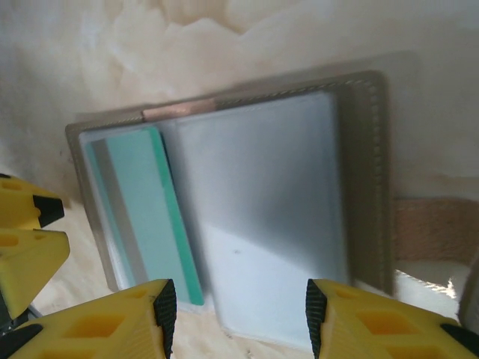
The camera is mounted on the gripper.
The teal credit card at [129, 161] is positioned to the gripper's left.
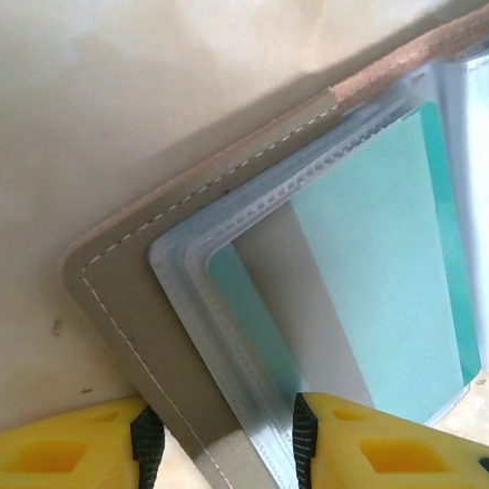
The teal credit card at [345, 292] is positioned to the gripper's right.
